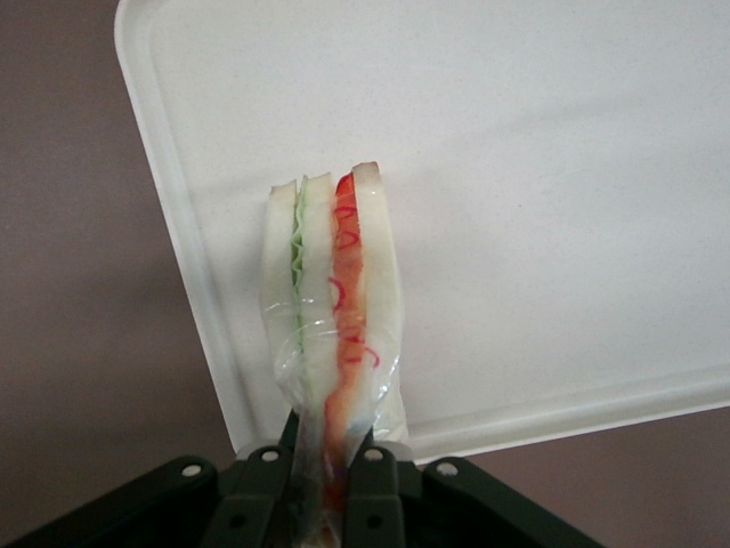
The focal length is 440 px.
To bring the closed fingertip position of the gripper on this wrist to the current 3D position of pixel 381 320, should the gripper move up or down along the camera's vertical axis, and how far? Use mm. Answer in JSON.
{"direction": "up", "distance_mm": 39}

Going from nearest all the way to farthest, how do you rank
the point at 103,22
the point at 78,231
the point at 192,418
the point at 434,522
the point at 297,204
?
the point at 434,522 < the point at 297,204 < the point at 103,22 < the point at 78,231 < the point at 192,418

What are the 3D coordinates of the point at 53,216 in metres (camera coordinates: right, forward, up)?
(-0.164, 0.228, 0.033)

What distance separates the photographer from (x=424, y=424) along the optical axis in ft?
0.835

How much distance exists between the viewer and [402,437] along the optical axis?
149 millimetres

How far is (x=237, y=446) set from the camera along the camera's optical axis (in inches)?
9.94

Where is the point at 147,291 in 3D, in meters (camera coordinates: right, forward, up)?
(-0.119, 0.237, -0.006)

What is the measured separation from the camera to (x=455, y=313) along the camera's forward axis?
0.241 metres

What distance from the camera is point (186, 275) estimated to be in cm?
23.1

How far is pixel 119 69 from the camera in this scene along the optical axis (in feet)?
0.703

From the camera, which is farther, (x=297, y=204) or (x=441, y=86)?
(x=441, y=86)

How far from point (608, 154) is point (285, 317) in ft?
0.605

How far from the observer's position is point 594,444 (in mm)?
259

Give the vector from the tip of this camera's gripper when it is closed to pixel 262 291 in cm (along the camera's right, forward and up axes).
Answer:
(-2.7, 0.1, 4.8)

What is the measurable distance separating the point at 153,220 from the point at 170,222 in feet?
0.040

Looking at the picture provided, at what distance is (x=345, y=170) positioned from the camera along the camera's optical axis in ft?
0.736

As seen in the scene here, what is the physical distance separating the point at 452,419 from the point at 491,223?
0.373 feet

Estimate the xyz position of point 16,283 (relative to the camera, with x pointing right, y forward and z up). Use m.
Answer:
(-0.188, 0.235, -0.002)

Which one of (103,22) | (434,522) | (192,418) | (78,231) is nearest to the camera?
(434,522)

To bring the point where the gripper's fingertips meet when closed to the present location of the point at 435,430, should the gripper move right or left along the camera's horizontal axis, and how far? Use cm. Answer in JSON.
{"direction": "right", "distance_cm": 5.1}

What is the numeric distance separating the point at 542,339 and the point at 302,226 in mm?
151

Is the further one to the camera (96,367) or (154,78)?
(96,367)

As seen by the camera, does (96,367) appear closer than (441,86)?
No

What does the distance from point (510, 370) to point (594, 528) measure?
0.396ft

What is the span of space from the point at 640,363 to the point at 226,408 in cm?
23.5

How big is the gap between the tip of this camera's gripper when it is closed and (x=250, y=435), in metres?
0.109

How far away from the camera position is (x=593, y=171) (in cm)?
22.7
